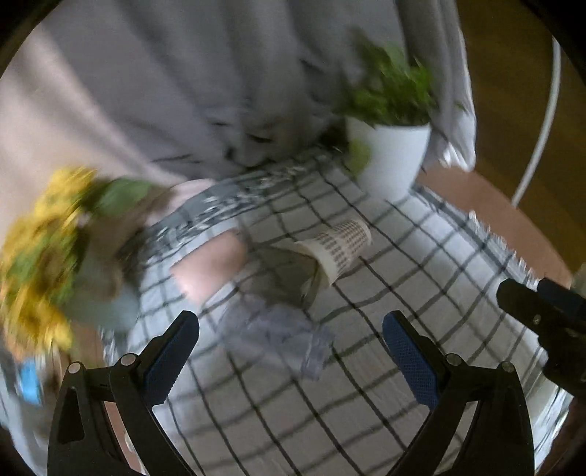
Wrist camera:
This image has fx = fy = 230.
**The point at <218, 125> or the point at <319, 162>: which one is farther away from the camera?**
point at <319, 162>

**Can you tell how far the point at <359, 131> is from the camera? [centimeters] Just the number.**
28.6

**Given the point at <149, 85> and the point at <216, 100>, return the one closer to the camera.**
point at <149, 85>

**what depth is the point at <275, 323> at
[centimeters] Just the number.**
25.1

**Would you say the point at <284, 80> lies more than 41 cm from where the camera is?**
no

